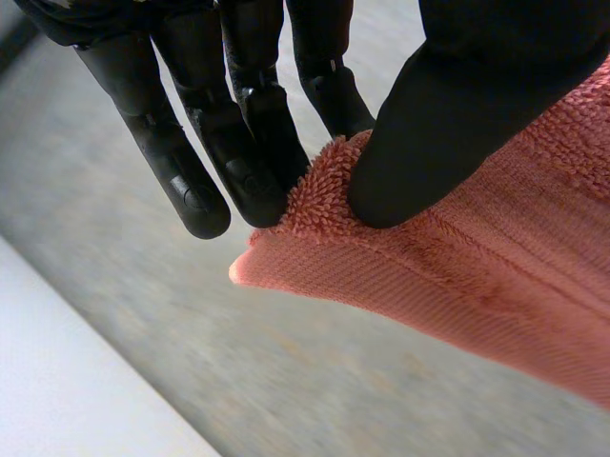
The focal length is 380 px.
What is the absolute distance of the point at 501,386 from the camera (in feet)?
1.92

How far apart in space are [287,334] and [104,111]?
763mm

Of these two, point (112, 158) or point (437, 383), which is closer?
point (437, 383)

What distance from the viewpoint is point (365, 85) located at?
0.82 metres

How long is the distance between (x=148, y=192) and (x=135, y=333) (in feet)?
1.04

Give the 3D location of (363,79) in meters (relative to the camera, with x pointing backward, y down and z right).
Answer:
(-0.824, -0.337, 0.127)

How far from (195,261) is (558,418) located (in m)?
0.68

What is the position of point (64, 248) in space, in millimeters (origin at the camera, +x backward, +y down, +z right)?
(-865, 38, -563)

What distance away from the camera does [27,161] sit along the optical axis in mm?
980

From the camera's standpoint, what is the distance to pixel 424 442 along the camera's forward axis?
0.59 meters

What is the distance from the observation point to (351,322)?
0.67 m

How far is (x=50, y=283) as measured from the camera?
0.84m

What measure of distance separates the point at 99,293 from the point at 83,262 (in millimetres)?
93

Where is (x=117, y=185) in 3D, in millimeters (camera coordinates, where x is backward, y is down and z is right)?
(-887, -111, -449)

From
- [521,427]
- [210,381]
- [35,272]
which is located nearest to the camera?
[521,427]

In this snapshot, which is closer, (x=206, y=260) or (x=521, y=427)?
(x=521, y=427)

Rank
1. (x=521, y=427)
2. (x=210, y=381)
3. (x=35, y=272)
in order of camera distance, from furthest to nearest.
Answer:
(x=35, y=272) → (x=210, y=381) → (x=521, y=427)

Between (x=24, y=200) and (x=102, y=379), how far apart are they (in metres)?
0.56

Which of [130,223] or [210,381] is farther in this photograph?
[130,223]

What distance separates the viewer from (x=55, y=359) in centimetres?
66.6

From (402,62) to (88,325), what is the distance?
87.6 centimetres

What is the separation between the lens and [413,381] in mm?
617

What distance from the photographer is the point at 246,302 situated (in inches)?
28.52
